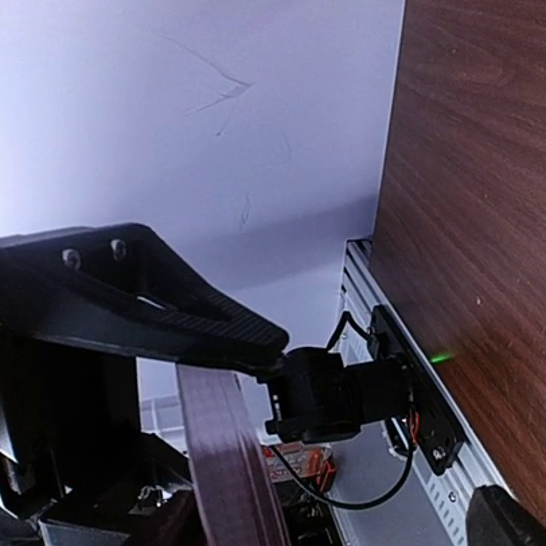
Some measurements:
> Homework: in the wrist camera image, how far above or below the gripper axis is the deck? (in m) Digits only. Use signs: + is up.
0.020
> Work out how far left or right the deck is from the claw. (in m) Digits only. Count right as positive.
-0.020
